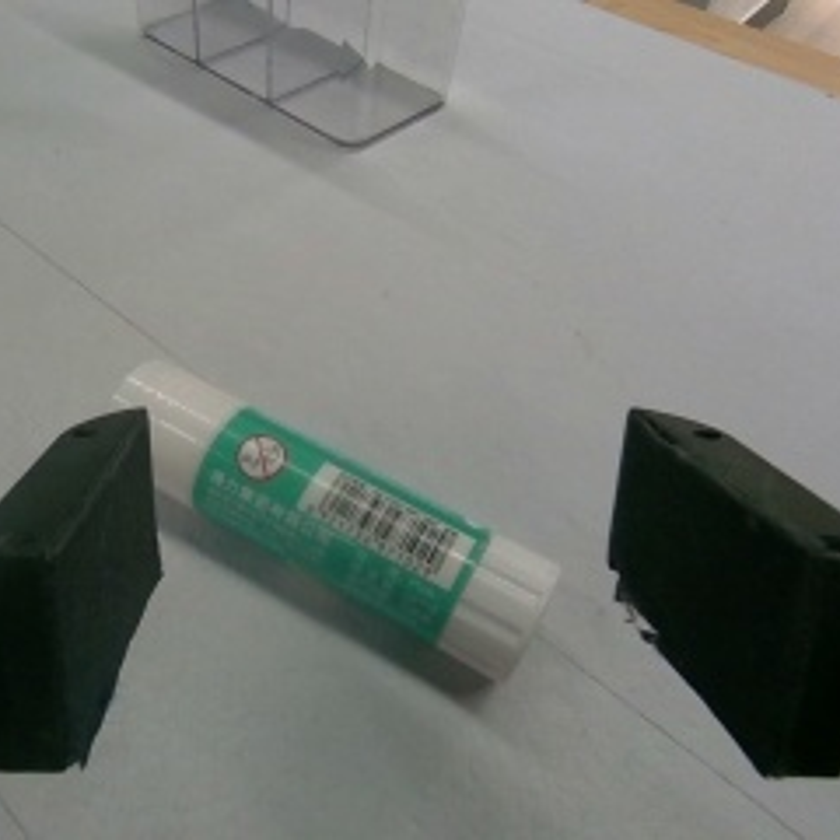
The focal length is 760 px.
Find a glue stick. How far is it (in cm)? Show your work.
Position in the image: (449, 579)
Endpoints: (297, 564), (352, 459)
Size in pixels = √((352 - 297)² + (564 - 459)²) = 119 px
Actual size ≈ 2.3 cm
Depth = focal length × actual size / size in pixels = 760 × 2.3 / 119 = 14.7 cm
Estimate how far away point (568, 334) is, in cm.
21.7
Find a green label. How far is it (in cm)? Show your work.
Position in the image: (393, 551)
Endpoints: (211, 446), (461, 587)
Size in pixels = √((461 - 211)² + (587 - 446)²) = 287 px
Actual size ≈ 5.6 cm
Depth = focal length × actual size / size in pixels = 760 × 5.6 / 287 = 14.8 cm
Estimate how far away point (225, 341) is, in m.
0.208
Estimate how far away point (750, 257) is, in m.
0.246
